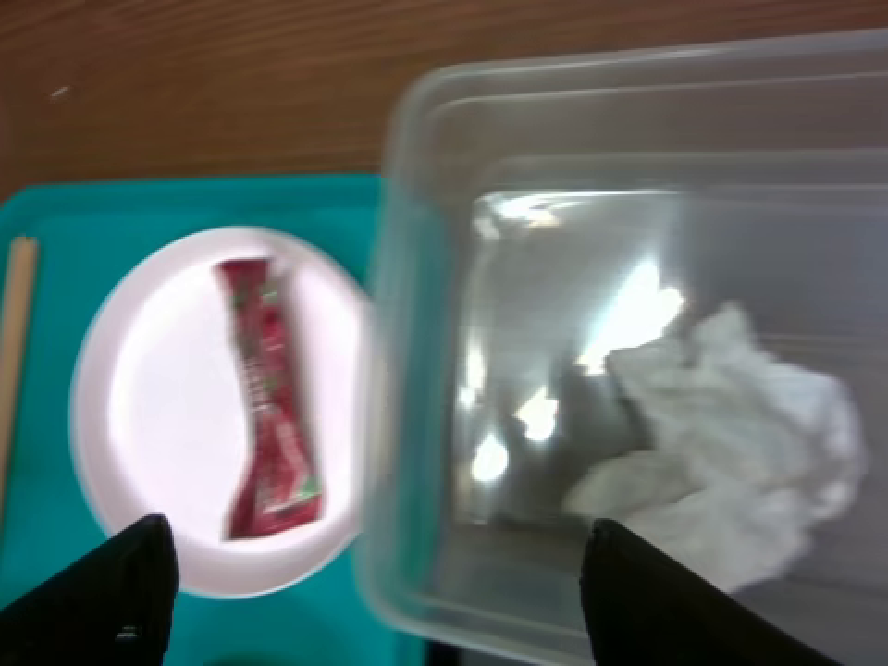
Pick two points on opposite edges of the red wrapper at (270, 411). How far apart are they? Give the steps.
Physical size ~ 14.1 cm
Edges: (265, 259), (275, 532)
Size in pixels = sqrt((275 - 265)**2 + (532 - 259)**2) = 273 px
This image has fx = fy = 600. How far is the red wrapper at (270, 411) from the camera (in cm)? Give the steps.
Distance from the camera = focal length * physical size / size in pixels = 600 * 14.1 / 273 = 31.0 cm
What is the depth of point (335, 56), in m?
0.333
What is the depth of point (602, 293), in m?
0.268
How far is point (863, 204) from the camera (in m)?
0.241
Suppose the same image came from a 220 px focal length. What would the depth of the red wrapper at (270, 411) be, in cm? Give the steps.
Distance from the camera = focal length * physical size / size in pixels = 220 * 14.1 / 273 = 11.4 cm
